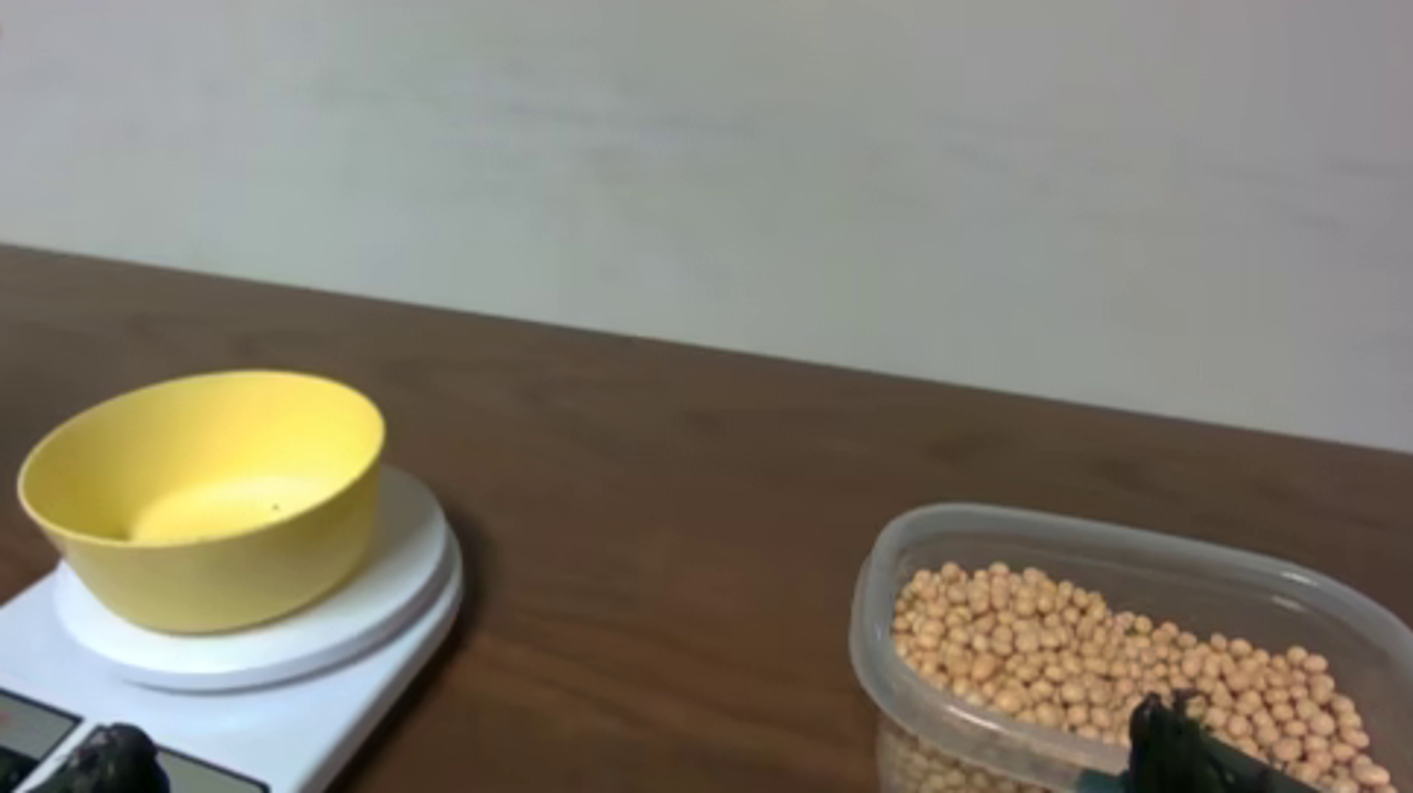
Hey, can you tell me if the pale yellow bowl at (x=200, y=487) is wider than 10 inches?
1. Yes 2. No
2.
Which direction on screen, down or up, brings the white scale at (x=258, y=703) to the pale yellow bowl at (x=200, y=487)?
1. down 2. up
2.
Which way sideways should the pale yellow bowl at (x=200, y=487) move so that it sits halfway across the photo horizontally?
1. right 2. left
1.
